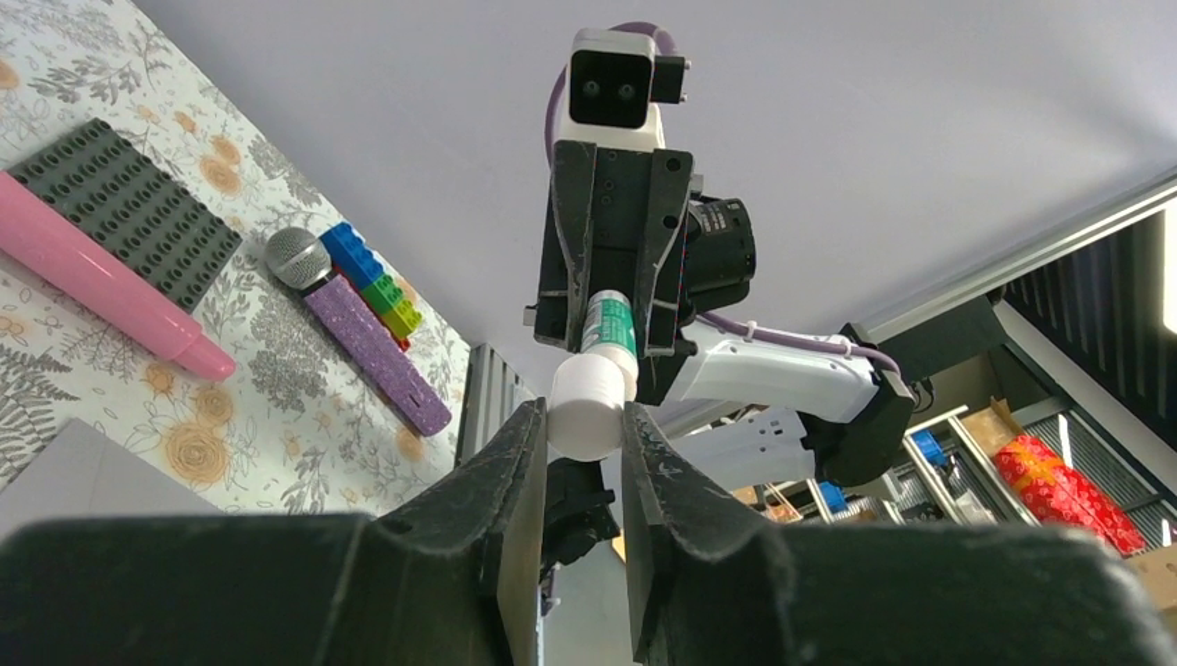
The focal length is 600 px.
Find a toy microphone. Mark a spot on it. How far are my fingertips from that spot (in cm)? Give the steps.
Where the fingertips would meet: pixel (582, 414), depth ≈ 14.9 cm
Toy microphone: pixel (296, 255), depth ≈ 52.1 cm
Ahead = object depth - fingertip depth = 52.1 - 14.9 = 37.2 cm
Right of the fingertips ≈ -25.7 cm
Down from the fingertips ≈ -9.2 cm
Distance = √(ahead² + right² + down²) = √(37.2² + (-25.7)² + (-9.2)²) = 46.1 cm
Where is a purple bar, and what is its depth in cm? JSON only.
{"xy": [378, 354], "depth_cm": 57.2}
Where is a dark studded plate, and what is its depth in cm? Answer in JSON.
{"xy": [126, 208], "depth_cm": 42.3}
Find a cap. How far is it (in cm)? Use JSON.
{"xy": [589, 411], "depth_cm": 14.3}
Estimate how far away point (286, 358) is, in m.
0.503
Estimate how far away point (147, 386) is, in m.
0.383
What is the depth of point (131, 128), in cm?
47.5
